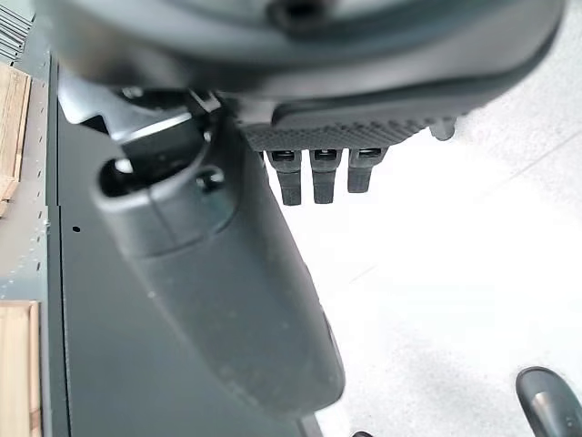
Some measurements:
what depth is the spot at pixel x=348, y=106 at
Measure in cm. A rough figure will do. approx. 5 cm
what depth is the spot at pixel x=436, y=391 at
Measure in cm. A rough figure will do. approx. 42 cm
what depth is the spot at pixel x=30, y=184 at
Measure in cm. A rough figure will do. approx. 45 cm
what depth is the spot at pixel x=73, y=409 at
Measure in cm. A rough figure will do. approx. 29 cm
what depth is the spot at pixel x=405, y=391 at
Measure in cm. A rough figure will do. approx. 44 cm
what depth is the spot at pixel x=546, y=175 at
Measure in cm. A rough figure will do. approx. 38 cm
Distance of the spot at pixel x=436, y=391 relative to the spot at pixel x=348, y=106 (cm)? A rough figure will do. approx. 51 cm
